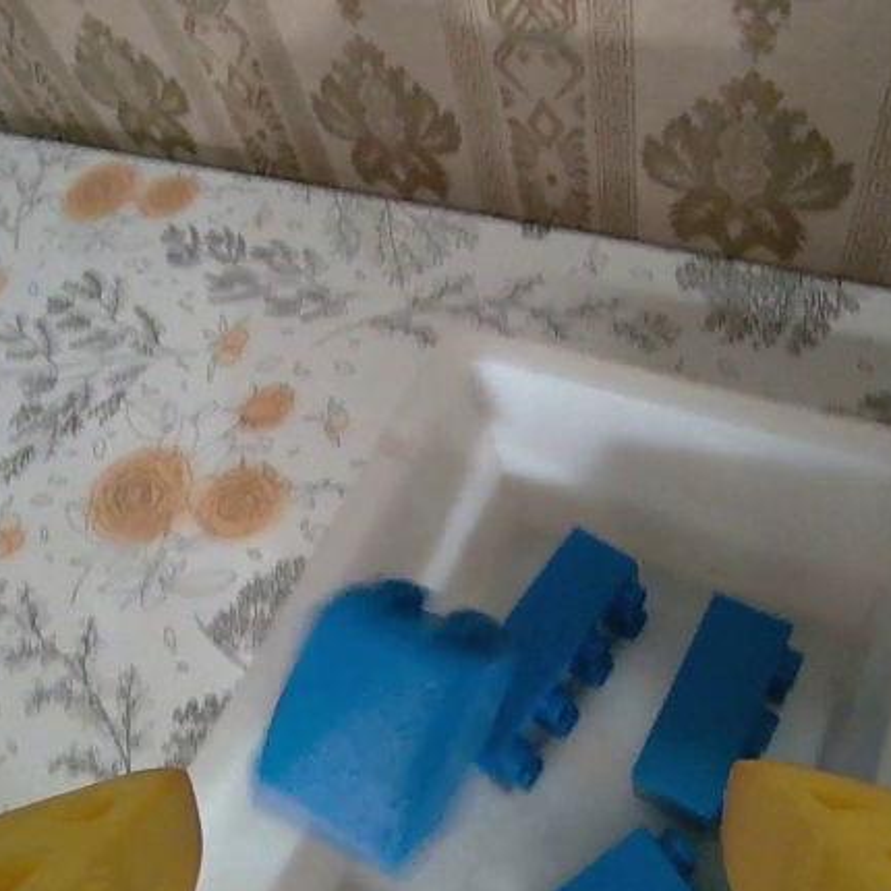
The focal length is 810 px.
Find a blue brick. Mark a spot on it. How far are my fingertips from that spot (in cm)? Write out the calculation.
Where the fingertips would meet: at (461, 805), depth ≈ 9.3 cm
Blue brick: at (392, 695), depth ≈ 15.4 cm
Forward = object depth - fingertip depth = 15.4 - 9.3 = 6.1 cm
Right of the fingertips ≈ -1.2 cm
Down from the fingertips ≈ 0.2 cm
Straight-line distance = √(forward² + right² + down²) = √(6.1² + (-1.2)² + 0.2²) = 6.2 cm
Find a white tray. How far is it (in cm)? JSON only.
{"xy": [856, 529], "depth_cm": 16.7}
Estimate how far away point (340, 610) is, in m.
0.160
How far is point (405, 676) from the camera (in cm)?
15.5
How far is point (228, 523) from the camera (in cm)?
27.5
